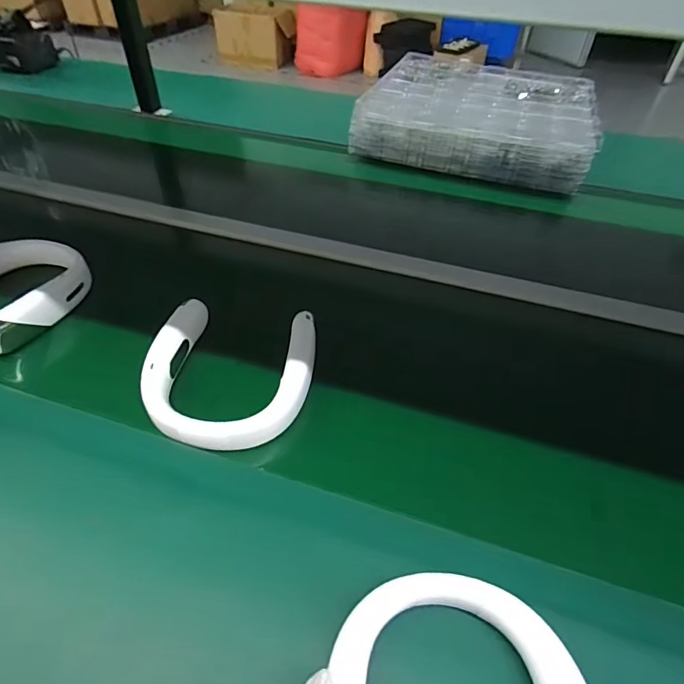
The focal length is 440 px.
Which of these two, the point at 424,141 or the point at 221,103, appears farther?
the point at 221,103

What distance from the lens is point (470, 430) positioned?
1100 millimetres

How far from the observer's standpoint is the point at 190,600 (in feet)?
1.333

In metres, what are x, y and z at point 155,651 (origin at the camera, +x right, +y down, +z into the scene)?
(-0.159, 0.264, 0.378)

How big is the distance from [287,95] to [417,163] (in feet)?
2.844

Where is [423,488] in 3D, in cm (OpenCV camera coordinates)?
(20.0, 35.9, 108.8)

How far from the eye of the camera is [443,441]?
3.580 feet

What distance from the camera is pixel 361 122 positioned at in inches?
40.94

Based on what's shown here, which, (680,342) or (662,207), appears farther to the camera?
(662,207)

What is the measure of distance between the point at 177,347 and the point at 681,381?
1.399 metres

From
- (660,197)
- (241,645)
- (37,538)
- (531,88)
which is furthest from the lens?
(660,197)

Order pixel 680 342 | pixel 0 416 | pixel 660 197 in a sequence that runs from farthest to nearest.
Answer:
pixel 660 197, pixel 680 342, pixel 0 416

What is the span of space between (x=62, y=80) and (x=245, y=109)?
650mm

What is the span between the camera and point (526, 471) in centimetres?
115.9

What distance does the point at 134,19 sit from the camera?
1063mm

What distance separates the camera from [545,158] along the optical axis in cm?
94.2

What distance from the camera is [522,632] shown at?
0.337 m

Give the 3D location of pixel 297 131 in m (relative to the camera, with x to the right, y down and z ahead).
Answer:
(-0.168, -0.798, 1.676)

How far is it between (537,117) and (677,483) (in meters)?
1.083

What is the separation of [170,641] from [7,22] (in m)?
1.809

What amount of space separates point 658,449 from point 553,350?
0.415m

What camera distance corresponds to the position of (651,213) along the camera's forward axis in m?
1.638
